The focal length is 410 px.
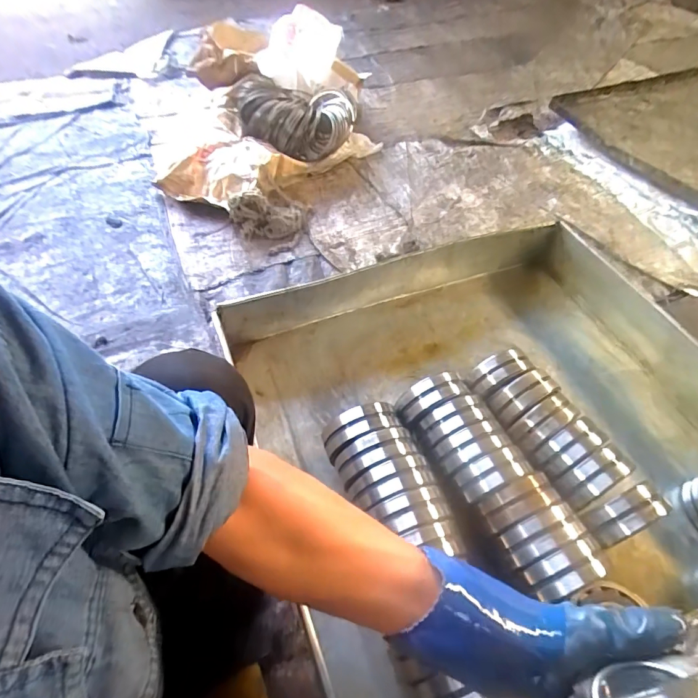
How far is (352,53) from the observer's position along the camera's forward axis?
6.180 feet

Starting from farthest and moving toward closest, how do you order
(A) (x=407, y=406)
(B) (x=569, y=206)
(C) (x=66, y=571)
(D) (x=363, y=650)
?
(B) (x=569, y=206)
(A) (x=407, y=406)
(D) (x=363, y=650)
(C) (x=66, y=571)

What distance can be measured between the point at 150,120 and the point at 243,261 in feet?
3.058

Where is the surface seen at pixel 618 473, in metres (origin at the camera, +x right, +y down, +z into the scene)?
(0.350, 0.162, 0.536)

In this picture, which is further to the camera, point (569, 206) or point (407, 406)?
point (569, 206)

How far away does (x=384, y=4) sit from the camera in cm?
225.3

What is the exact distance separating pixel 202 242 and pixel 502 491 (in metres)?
1.023

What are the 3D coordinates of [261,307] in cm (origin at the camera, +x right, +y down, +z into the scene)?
(-15.2, -7.1, 71.6)

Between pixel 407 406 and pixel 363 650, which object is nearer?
pixel 363 650

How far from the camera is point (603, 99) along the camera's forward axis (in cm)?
162.0

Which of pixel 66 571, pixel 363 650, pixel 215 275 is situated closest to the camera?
pixel 66 571

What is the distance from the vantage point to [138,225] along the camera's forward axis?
1.240 meters

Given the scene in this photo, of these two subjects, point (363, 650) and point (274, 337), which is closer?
point (363, 650)

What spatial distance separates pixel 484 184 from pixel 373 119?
1.912 feet

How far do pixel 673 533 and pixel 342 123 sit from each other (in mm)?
1297

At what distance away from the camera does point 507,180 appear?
135.8 cm

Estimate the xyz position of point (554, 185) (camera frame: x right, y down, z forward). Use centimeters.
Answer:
(67.6, -54.0, 136.2)

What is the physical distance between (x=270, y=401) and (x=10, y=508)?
0.512m

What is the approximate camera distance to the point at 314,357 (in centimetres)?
76.6

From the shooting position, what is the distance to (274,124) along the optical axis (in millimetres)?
1301

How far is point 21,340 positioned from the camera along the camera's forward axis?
0.224 metres

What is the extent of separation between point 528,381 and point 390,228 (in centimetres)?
74.3

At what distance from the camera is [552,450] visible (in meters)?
0.574
